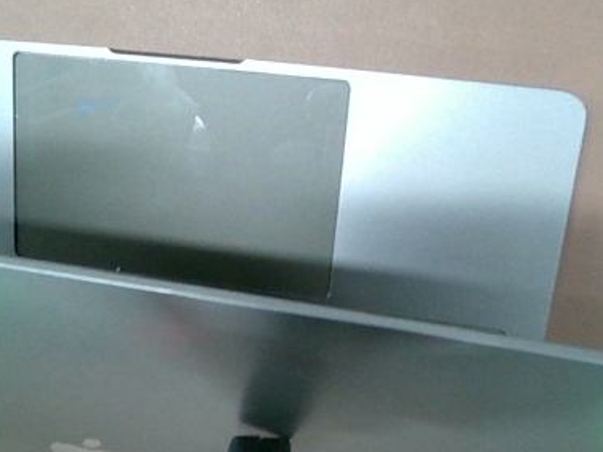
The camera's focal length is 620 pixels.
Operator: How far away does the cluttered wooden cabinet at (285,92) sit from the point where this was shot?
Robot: no cluttered wooden cabinet visible
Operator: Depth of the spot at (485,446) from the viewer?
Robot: 14.6 cm
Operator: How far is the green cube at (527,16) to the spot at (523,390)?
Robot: not in frame
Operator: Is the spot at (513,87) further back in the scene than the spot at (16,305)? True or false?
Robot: true
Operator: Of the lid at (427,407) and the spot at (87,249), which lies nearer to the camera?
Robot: the lid at (427,407)
